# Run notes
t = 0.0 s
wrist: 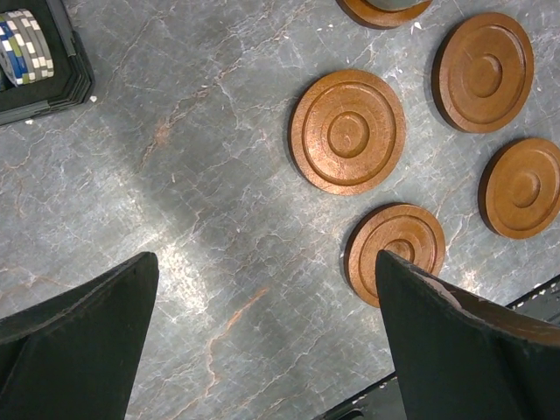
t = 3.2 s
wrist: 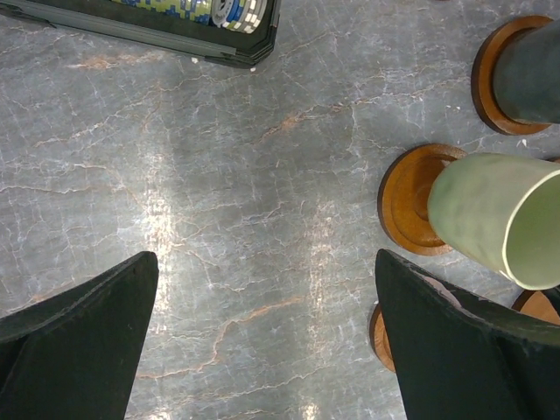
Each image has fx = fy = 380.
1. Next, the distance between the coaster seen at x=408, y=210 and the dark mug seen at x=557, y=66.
The 3D distance between the coaster seen at x=408, y=210 and the dark mug seen at x=557, y=66 comes to 159 millimetres.
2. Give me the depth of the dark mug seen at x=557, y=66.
Judging by eye, the dark mug seen at x=557, y=66 is 290 millimetres from the camera.
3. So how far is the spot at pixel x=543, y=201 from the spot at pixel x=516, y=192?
The real-world distance between the spot at pixel x=543, y=201 and the spot at pixel x=516, y=192 is approximately 70 millimetres.
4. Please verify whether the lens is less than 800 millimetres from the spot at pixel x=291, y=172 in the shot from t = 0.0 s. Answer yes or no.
Yes.
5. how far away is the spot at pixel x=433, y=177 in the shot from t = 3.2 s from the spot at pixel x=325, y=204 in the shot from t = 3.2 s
The Euclidean distance from the spot at pixel x=325, y=204 in the shot from t = 3.2 s to the spot at pixel x=433, y=177 in the shot from t = 3.2 s measures 107 millimetres.
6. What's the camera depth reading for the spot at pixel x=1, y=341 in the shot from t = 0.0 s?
In camera coordinates, the spot at pixel x=1, y=341 in the shot from t = 0.0 s has a depth of 64 millimetres.
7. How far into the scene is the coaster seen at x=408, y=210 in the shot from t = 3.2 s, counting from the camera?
From where the picture was taken, the coaster seen at x=408, y=210 in the shot from t = 3.2 s is about 367 millimetres away.
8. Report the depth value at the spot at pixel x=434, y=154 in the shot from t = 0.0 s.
Seen from the camera, the spot at pixel x=434, y=154 in the shot from t = 0.0 s lies at a depth of 378 millimetres.
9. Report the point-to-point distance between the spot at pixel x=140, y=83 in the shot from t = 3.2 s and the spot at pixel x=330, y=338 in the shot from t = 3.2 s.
The segment joining the spot at pixel x=140, y=83 in the shot from t = 3.2 s and the spot at pixel x=330, y=338 in the shot from t = 3.2 s has a length of 299 millimetres.
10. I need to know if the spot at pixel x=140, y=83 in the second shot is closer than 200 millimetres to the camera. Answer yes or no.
No.
